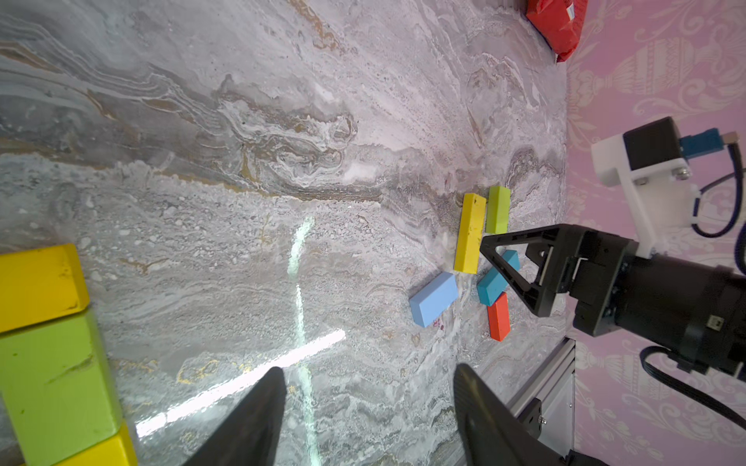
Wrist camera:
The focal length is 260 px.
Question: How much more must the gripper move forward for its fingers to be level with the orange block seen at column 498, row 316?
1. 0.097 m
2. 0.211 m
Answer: 2. 0.211 m

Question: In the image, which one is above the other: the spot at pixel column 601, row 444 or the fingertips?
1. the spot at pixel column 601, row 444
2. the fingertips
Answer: 2. the fingertips

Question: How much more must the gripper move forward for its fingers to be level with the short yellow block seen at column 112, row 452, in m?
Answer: 0.007 m

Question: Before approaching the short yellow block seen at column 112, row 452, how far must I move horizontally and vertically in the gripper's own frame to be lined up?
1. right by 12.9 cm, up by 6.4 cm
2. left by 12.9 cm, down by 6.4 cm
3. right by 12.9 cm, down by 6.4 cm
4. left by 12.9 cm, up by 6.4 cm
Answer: 2. left by 12.9 cm, down by 6.4 cm

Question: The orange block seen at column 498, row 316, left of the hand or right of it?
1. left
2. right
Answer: 2. right

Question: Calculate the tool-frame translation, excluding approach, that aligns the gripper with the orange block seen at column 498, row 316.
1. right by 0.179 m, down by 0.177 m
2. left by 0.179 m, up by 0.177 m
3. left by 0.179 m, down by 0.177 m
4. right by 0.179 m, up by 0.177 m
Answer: 1. right by 0.179 m, down by 0.177 m

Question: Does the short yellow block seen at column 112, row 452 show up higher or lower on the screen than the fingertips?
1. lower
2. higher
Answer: 1. lower

